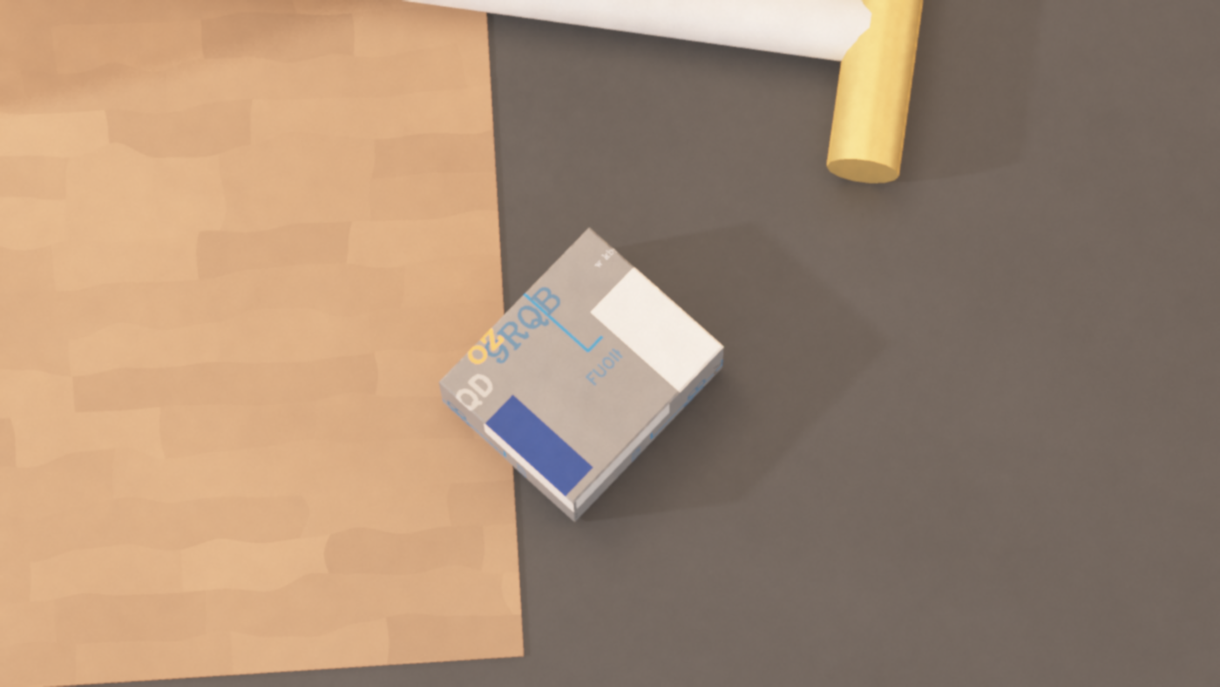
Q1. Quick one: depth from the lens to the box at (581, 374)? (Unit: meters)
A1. 1.43 m.

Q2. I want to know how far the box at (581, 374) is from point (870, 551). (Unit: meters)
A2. 0.12 m.

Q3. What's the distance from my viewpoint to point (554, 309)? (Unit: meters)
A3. 1.44 m.

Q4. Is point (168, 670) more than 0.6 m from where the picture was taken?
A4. Yes.

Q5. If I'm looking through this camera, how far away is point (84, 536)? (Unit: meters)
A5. 1.45 m.

